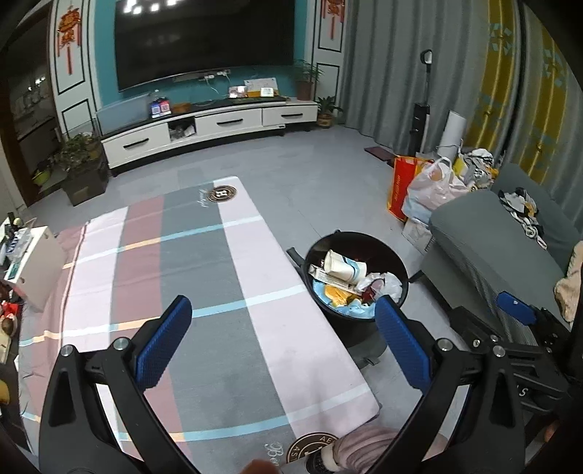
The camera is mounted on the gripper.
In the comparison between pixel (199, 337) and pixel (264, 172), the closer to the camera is pixel (199, 337).
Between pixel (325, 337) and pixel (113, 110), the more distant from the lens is pixel (113, 110).
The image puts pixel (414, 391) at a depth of 54.9 cm.
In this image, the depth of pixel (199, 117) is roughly 160.2 cm.
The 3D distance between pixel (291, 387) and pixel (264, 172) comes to 144.1 cm.
